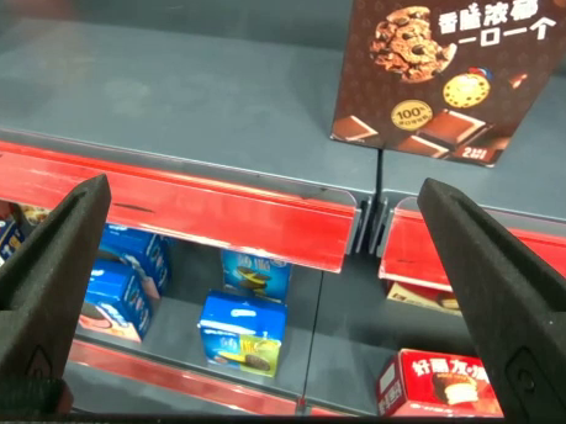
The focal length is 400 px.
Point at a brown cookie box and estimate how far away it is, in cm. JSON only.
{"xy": [458, 61], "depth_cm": 18.0}
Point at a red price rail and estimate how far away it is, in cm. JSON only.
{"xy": [215, 183], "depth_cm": 22.8}
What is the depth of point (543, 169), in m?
0.219
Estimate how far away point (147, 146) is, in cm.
24.5
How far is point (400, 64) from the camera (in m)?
0.189
